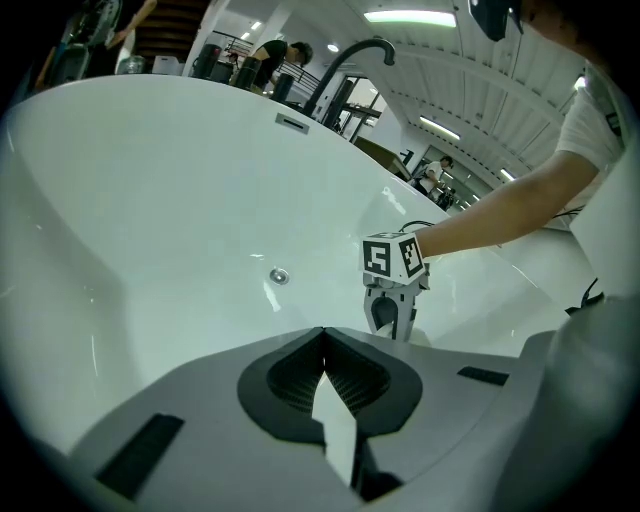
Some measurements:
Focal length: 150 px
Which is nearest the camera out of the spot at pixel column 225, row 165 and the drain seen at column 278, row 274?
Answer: the spot at pixel column 225, row 165
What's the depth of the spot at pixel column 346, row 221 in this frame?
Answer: ~80.0 cm
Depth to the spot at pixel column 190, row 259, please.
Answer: ~33.8 cm
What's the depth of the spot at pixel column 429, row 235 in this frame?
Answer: ~24.5 cm
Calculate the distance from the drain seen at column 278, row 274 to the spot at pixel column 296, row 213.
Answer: ~23.0 cm
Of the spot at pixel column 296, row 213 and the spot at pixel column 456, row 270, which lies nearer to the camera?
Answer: the spot at pixel column 296, row 213
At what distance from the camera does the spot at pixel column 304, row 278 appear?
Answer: ~53.8 cm
